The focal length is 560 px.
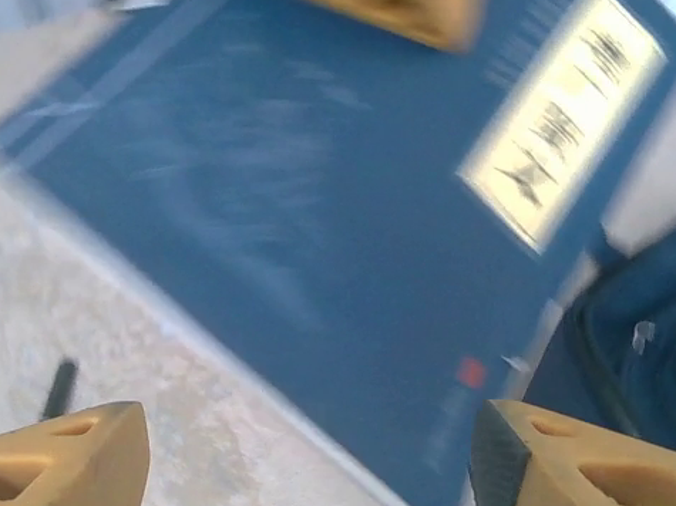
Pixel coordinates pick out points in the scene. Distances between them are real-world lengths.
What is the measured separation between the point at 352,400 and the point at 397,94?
0.077 metres

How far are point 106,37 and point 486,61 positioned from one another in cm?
10.2

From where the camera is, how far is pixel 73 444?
0.075 m

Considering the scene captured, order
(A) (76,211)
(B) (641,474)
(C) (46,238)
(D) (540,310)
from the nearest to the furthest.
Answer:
(B) (641,474) < (A) (76,211) < (D) (540,310) < (C) (46,238)

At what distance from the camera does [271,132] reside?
5.01 inches

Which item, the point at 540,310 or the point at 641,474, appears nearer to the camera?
the point at 641,474

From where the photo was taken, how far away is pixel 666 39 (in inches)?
7.62

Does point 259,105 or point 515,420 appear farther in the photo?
point 259,105

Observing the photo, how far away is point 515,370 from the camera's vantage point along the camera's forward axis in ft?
0.487

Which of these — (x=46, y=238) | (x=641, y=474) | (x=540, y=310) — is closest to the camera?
(x=641, y=474)

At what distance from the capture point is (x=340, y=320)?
129 millimetres

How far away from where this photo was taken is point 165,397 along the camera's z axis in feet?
0.998

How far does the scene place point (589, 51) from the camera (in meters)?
0.177

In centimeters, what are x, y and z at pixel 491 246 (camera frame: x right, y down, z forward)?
(4.1, -0.2, 15.1)

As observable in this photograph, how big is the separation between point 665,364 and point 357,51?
23.8cm

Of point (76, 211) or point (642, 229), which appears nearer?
point (76, 211)

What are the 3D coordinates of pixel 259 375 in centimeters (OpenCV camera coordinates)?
(-1.7, 2.6, 11.9)

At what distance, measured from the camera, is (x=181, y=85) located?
0.391 feet

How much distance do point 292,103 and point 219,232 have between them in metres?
0.036

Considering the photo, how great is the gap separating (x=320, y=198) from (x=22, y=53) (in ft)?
1.458

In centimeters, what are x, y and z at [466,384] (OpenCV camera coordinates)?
(3.1, 3.2, 14.1)

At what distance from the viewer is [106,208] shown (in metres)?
0.109

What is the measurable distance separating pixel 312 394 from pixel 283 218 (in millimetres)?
39
